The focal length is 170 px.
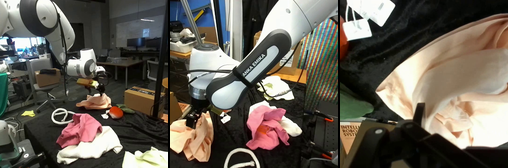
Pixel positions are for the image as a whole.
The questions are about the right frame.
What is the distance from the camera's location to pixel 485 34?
0.199 metres

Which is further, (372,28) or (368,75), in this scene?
(368,75)

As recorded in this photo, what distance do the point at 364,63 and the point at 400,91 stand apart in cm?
6.8

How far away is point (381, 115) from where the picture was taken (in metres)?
0.318

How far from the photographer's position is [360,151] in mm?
92

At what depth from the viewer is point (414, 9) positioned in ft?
0.689

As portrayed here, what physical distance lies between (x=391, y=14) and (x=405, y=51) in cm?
5.0

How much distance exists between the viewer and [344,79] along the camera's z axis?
10.85 inches

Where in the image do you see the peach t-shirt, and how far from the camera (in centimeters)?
(480, 70), 17.9 centimeters

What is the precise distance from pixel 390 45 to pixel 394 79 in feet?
0.153

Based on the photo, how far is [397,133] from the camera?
0.376 ft

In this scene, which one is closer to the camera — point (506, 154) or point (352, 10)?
point (506, 154)

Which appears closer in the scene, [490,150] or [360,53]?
[490,150]

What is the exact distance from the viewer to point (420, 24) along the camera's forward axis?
22.0cm

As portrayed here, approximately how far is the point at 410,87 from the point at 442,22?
9.7 cm

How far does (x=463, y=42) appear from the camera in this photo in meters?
0.207

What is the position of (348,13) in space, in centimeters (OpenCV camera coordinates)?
(-9.0, -8.6, 21.7)

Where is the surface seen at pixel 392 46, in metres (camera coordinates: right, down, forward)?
(-0.043, -0.052, 0.240)
